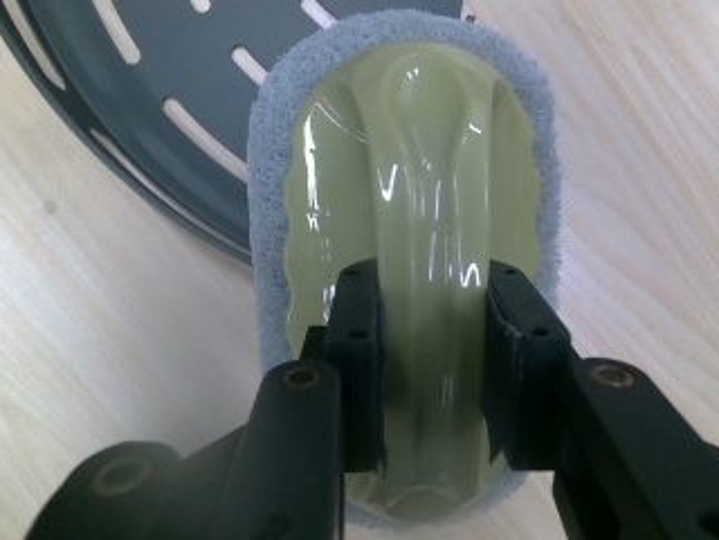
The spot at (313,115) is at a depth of 10.2 centimetres.
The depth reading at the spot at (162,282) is 24.0 centimetres.
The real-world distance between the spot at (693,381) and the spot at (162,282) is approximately 27.7 centimetres.
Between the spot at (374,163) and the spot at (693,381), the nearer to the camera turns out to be the spot at (374,163).
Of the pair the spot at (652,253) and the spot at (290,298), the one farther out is the spot at (652,253).
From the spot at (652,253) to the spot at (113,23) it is 28.4 centimetres.
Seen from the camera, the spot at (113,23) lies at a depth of 22.9 centimetres.
